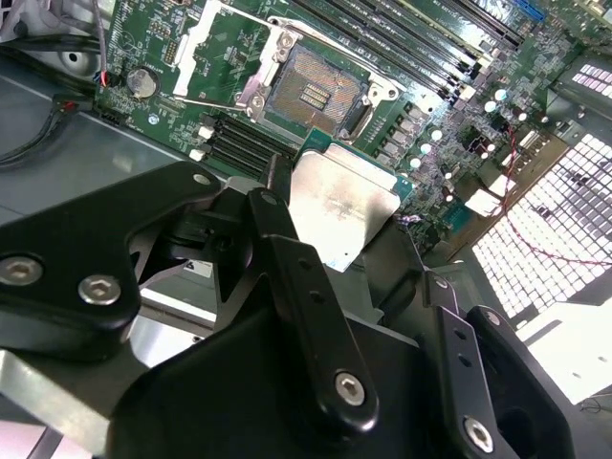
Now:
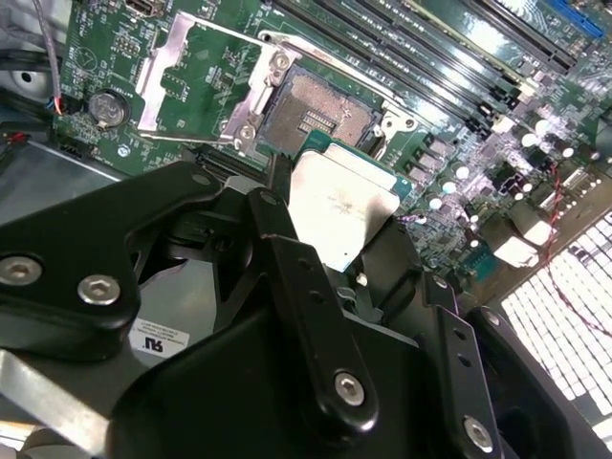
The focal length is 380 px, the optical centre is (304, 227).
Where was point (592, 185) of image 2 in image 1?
[543, 144]
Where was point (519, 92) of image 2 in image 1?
[480, 66]
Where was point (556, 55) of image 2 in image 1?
[507, 35]
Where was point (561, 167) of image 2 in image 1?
[519, 131]
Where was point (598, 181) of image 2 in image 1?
[548, 141]
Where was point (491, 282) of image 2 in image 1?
[465, 232]
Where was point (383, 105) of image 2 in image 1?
[370, 78]
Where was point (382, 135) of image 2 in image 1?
[369, 103]
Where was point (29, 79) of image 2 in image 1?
[75, 59]
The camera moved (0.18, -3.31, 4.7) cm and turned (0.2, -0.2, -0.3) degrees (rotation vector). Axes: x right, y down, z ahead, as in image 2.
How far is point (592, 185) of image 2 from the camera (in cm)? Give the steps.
In image 1: (543, 144)
Lens distortion: small
Without the rotation = (543, 144) rotated by (-0.2, 0.2, 0.3) degrees = (545, 146)
Shift in x = 545 − 592 = -47 px
Pixels from centre = 545 − 304 = 241 px
Depth = (focal length × move right − pixels from centre × move ahead) / shift = (380 × 0.18 − 241 × 4.7) / (-47) = (68.4 − 1132.7) / (-47) = -1064.3 / (-47) = 22.6 cm
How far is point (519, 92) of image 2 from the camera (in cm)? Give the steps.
In image 1: (480, 66)
Lens distortion: small
Without the rotation = (480, 66) rotated by (-0.2, 0.2, 0.3) degrees = (482, 68)
Shift in x = 482 − 519 = -37 px
Pixels from centre = 482 − 304 = 178 px
Depth = (focal length × move right − pixels from centre × move ahead) / shift = (380 × 0.18 − 178 × 4.7) / (-37) = (68.4 − 836.6) / (-37) = -768.2 / (-37) = 20.8 cm
